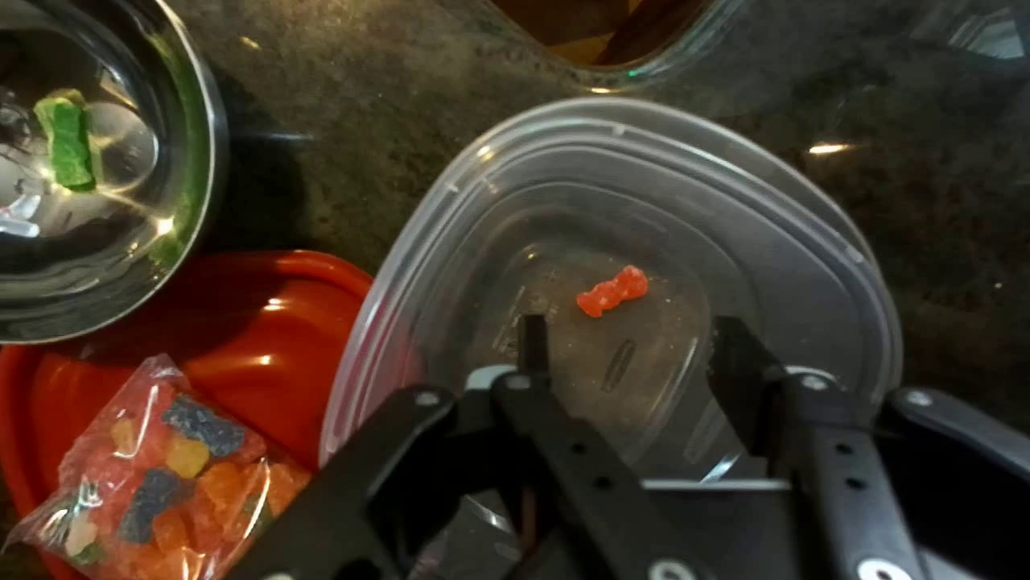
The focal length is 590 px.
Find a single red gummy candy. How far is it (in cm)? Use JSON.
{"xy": [613, 292], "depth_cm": 24.4}
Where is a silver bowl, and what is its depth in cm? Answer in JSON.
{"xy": [201, 162], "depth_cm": 17.7}
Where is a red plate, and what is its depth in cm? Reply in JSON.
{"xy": [298, 314], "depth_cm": 23.3}
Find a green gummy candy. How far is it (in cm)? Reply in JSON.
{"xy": [68, 145], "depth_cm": 21.2}
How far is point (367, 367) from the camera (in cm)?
16.4
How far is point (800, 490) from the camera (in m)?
0.093
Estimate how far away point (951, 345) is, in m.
0.277
